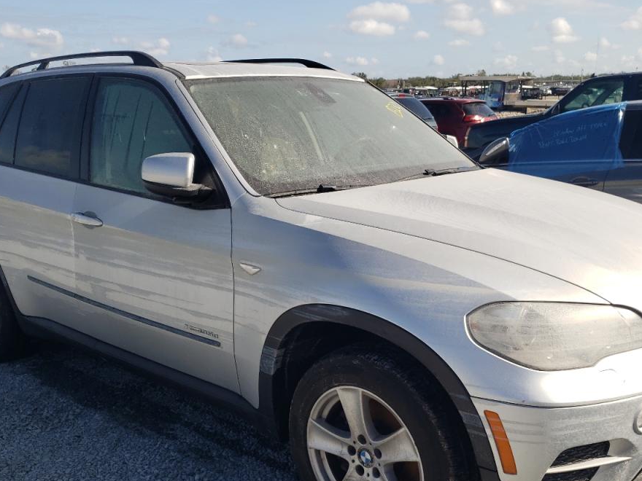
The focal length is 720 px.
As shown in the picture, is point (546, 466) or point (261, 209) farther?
point (261, 209)

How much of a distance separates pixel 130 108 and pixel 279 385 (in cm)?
162

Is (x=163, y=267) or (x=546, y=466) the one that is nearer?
(x=546, y=466)

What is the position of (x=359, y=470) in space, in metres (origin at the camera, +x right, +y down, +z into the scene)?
(0.14, 0.86, 2.65)

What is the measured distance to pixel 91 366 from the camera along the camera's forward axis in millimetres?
4653

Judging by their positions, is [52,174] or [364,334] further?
[52,174]

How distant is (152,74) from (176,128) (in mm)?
400

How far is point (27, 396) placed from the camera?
419 cm

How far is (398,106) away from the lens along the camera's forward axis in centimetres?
423

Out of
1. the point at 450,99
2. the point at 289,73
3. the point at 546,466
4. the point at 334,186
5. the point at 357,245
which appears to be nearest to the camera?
the point at 546,466

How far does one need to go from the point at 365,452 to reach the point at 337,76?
2331 millimetres

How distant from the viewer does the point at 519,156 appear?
6.52 metres

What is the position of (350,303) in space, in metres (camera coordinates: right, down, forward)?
(0.10, 0.22, 2.51)

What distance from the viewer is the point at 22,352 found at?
15.4ft

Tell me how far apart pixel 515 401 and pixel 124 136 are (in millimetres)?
2365

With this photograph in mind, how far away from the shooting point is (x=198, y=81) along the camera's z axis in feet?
11.4

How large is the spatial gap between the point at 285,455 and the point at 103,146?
179cm

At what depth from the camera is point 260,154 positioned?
10.5 feet

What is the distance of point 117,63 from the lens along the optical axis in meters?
3.91

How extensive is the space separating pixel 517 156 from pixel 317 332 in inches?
169

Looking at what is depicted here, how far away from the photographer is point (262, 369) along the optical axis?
2.86 m

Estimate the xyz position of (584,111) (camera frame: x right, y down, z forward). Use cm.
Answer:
(231, -113, 631)

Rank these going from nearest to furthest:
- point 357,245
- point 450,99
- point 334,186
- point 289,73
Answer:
point 357,245 → point 334,186 → point 289,73 → point 450,99
